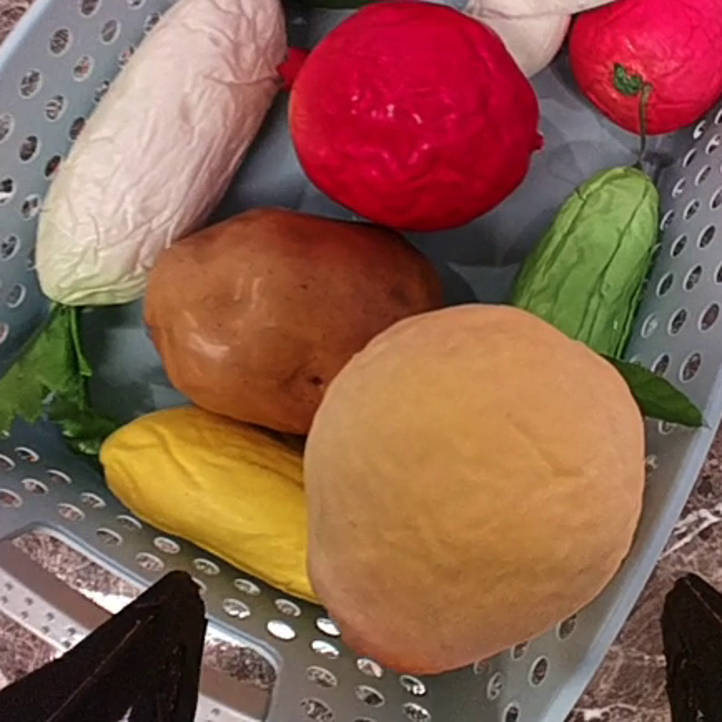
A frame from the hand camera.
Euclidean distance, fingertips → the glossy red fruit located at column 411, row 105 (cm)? Roughly 11.8 centimetres.
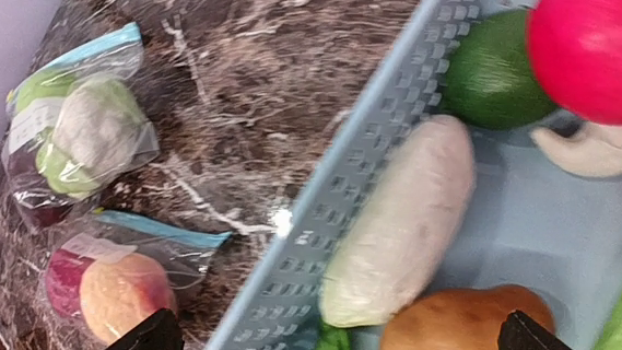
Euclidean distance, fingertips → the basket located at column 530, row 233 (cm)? Roughly 14.9 centimetres.
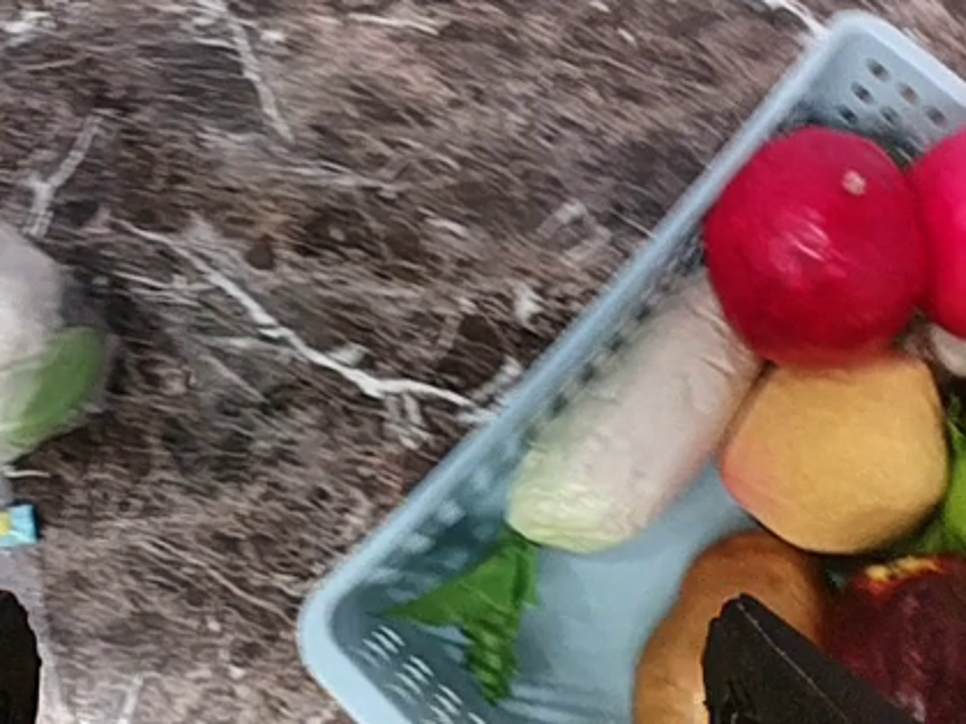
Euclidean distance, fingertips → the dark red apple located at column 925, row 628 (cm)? Roughly 17.2 centimetres.
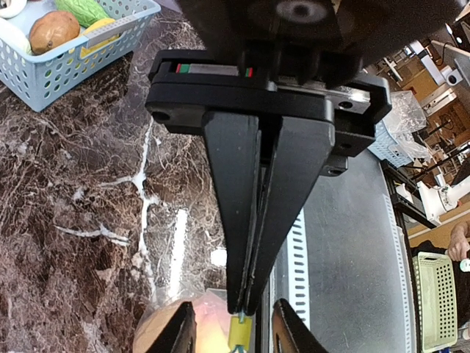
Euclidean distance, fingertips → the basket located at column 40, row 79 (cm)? Roughly 24.6 centimetres.
